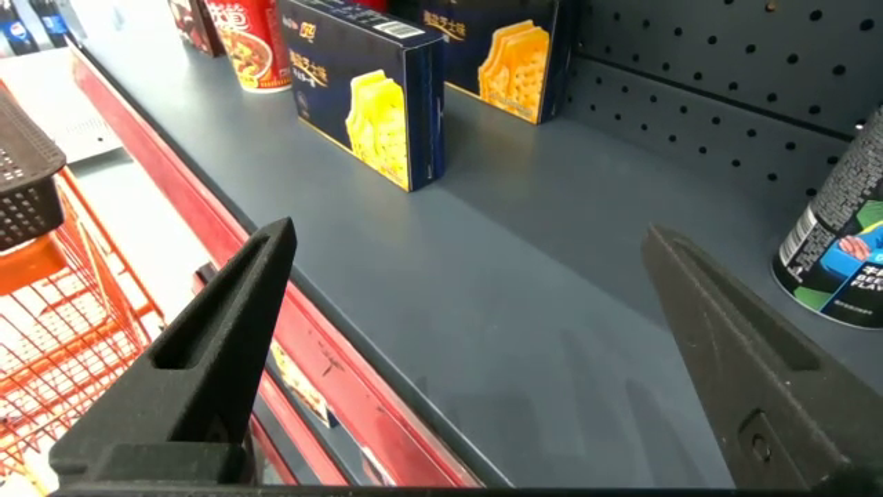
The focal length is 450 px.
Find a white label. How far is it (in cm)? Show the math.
Position in the image: (807, 221)
Opposite edges: (782, 259), (813, 214)
Apparent size = √((813 − 782)² + (259 − 214)²) = 55 px
Actual size ≈ 3.2 cm
Distance = focal length × actual size ÷ apparent size = 450 × 3.2 ÷ 55 = 26.2 cm
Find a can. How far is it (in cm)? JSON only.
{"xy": [829, 257], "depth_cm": 25.0}
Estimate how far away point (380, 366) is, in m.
0.245
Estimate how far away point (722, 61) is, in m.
0.332
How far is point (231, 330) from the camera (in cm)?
8.3
